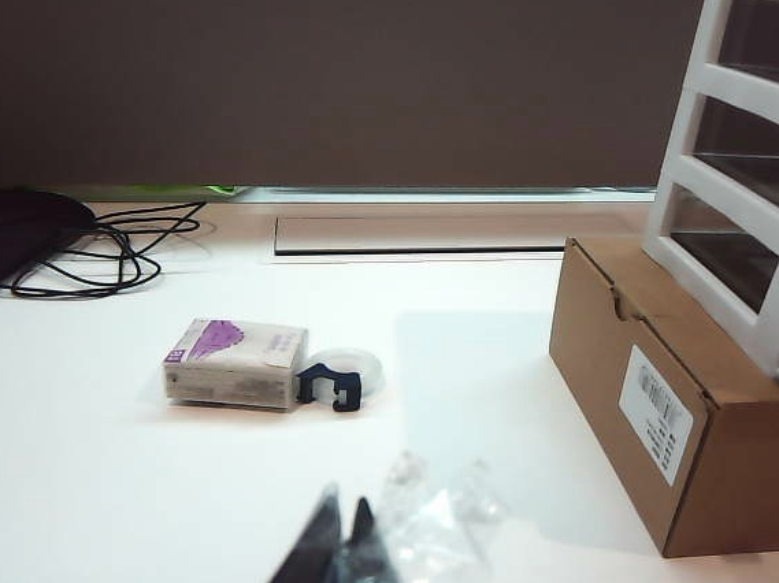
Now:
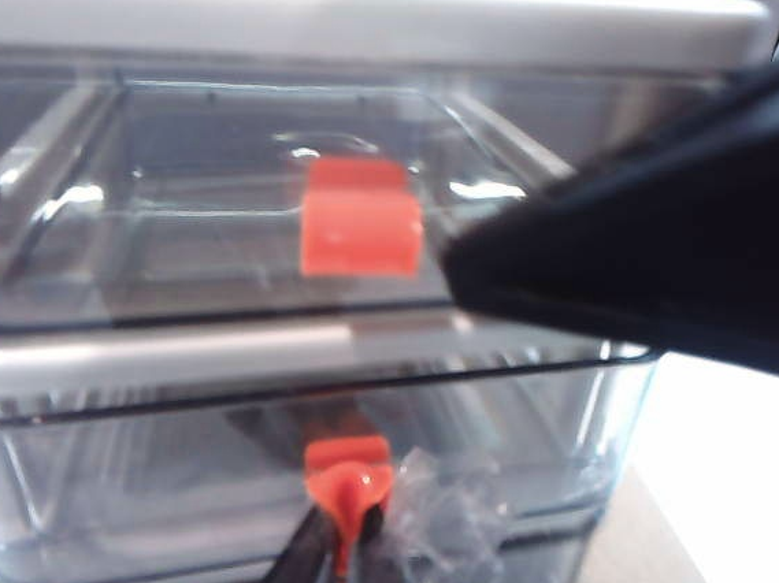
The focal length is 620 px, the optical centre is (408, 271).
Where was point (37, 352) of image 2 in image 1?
out of view
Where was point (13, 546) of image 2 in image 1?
out of view
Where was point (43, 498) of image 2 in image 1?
out of view
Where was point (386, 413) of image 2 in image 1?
out of view
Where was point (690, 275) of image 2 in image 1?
out of view
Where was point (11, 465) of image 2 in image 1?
out of view
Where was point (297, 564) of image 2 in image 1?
on the gripper
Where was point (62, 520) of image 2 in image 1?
out of view
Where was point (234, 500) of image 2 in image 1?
out of view
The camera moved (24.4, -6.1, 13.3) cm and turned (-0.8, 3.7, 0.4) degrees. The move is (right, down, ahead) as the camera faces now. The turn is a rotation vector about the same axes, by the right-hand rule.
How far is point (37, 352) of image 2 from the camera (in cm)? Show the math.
Match in image 1: out of view, so can't triangulate
Depth by eye ≈ 10.4 cm
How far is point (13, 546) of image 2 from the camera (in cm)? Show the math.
Match in image 1: out of view, so can't triangulate
Depth by eye ≈ 12.0 cm
